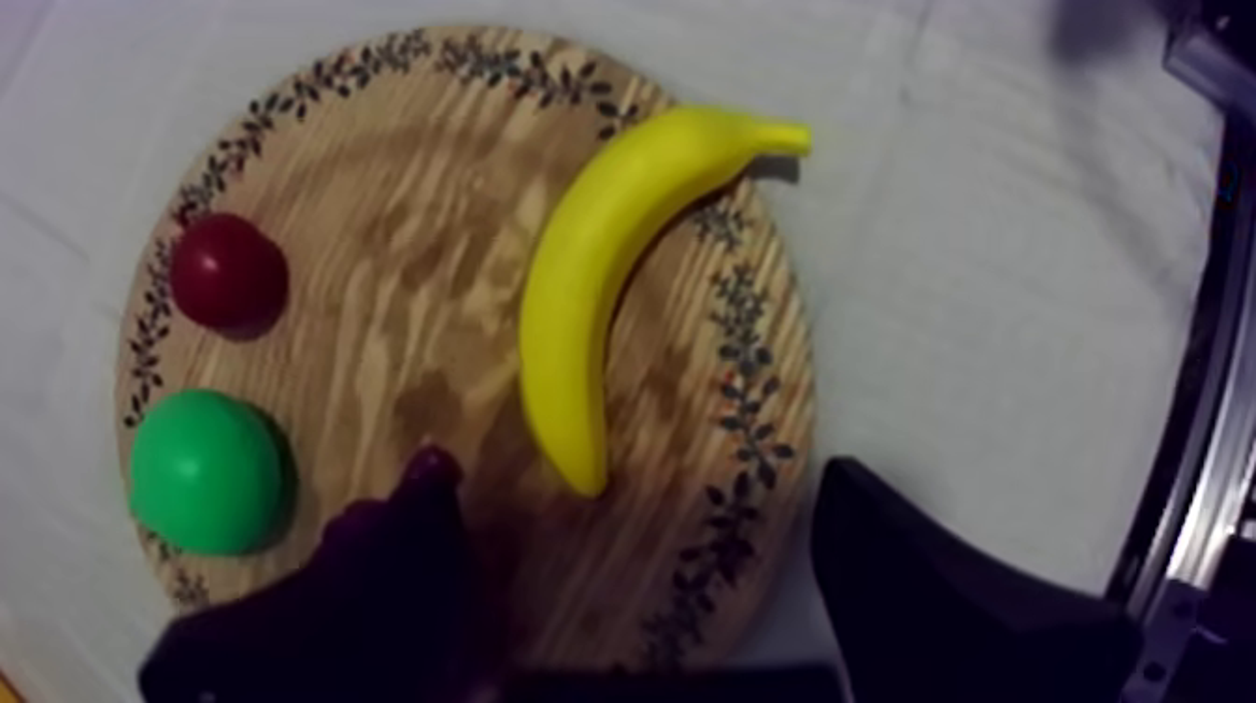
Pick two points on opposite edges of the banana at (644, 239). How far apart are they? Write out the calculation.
Physical size ≈ 13.8 cm
Edges: (529, 429), (725, 108)
Size in the image = √((725 - 529)² + (429 - 108)²) = 376 px
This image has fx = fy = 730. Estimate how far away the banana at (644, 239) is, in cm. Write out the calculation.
Distance = focal length × physical size / size in the image = 730 × 13.8 / 376 = 26.8 cm
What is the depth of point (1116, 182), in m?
0.26
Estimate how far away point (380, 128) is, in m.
0.31
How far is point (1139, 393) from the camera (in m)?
0.25
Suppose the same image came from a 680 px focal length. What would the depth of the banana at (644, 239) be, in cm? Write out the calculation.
Distance = focal length × physical size / size in the image = 680 × 13.8 / 376 = 25.0 cm
